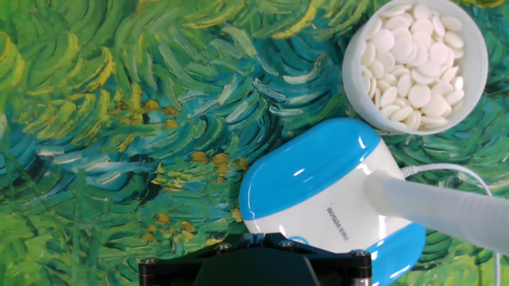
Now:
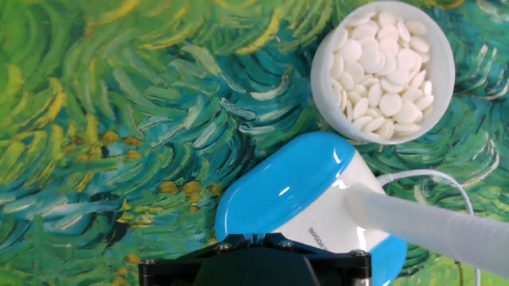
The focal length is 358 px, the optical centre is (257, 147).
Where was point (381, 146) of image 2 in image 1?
[408, 139]
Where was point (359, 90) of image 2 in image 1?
[389, 79]
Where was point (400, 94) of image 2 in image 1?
[430, 86]
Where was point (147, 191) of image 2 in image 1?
[180, 158]
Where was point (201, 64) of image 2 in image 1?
[239, 45]
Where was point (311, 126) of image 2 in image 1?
[339, 113]
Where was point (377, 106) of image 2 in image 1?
[406, 97]
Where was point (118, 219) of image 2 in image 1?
[152, 180]
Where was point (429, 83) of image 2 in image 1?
[461, 78]
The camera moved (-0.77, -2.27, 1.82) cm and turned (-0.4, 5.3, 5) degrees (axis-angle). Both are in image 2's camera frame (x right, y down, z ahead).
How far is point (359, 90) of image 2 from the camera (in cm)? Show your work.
Match in image 1: (389, 79)
Lens distortion: small
Without the rotation = (389, 79) rotated by (0.4, -5.3, -5) degrees = (346, 69)
Disparity in y = 69 − 90 = -21 px
Pixels from centre = 69 − 147 = -78 px
Depth = (focal length × move down − pixels from centre × move ahead) / disparity = (358 × (-2.27) − (-78) × 1.82) / (-21) = (-812.66 − (-141.96)) / (-21) = -670.7 / (-21) = 31.9 cm
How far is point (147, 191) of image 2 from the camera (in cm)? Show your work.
Match in image 1: (180, 158)
Lens distortion: small
Without the rotation = (180, 158) rotated by (0.4, -5.3, -5) degrees = (146, 164)
Disparity in y = 164 − 191 = -27 px
Pixels from centre = 164 − 147 = 17 px
Depth = (focal length × move down − pixels from centre × move ahead) / disparity = (358 × (-2.27) − 17 × 1.82) / (-27) = (-812.66 − 30.94) / (-27) = -843.6 / (-27) = 31.2 cm
